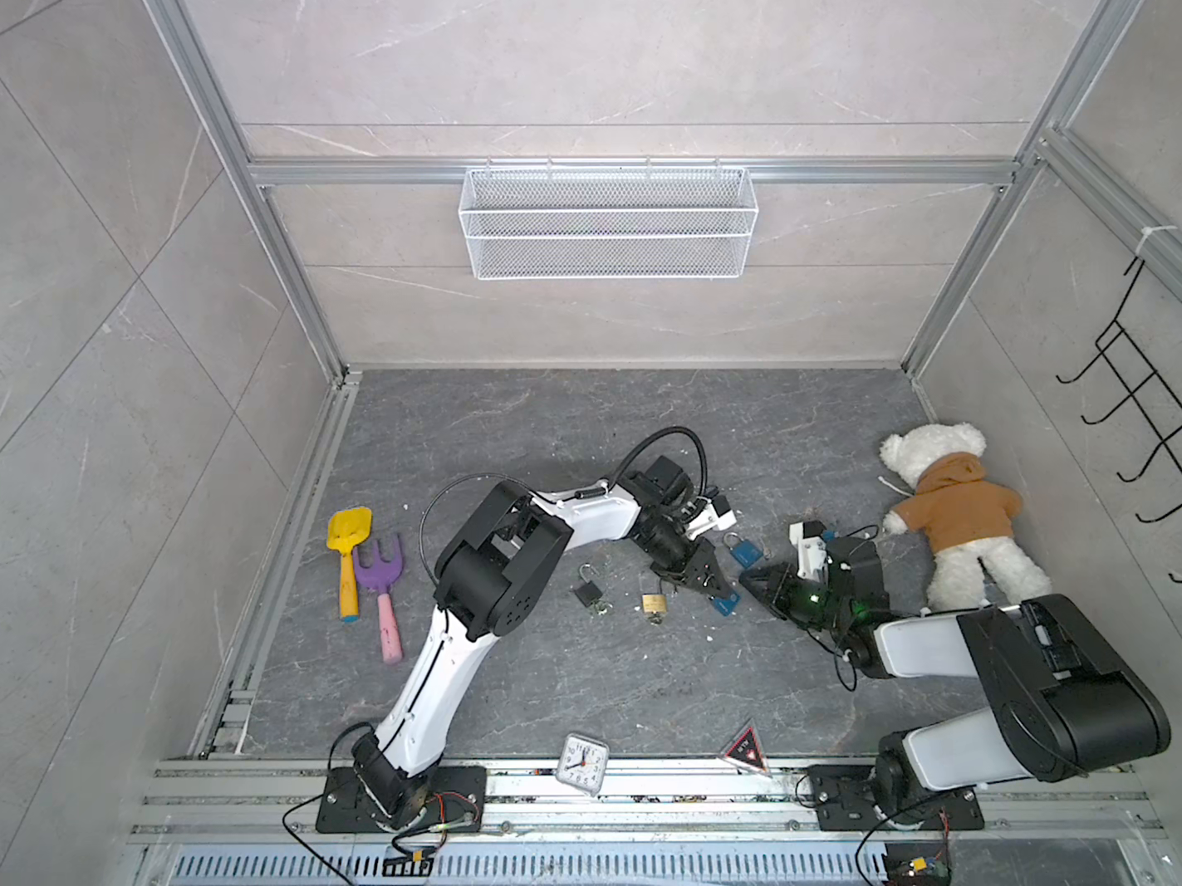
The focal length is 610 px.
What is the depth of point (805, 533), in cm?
88.4
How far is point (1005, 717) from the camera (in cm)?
47.8
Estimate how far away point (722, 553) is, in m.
0.969
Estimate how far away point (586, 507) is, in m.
0.672
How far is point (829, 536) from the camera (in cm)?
87.2
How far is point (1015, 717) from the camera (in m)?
0.466
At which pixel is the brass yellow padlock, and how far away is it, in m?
(653, 603), 0.911 m
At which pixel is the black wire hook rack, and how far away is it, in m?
(1124, 404), 0.763 m
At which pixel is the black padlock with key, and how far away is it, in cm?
(590, 594), 91.7 cm
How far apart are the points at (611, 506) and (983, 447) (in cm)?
69.6
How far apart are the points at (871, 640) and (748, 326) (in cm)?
67.6
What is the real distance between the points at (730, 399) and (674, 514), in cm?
38.0
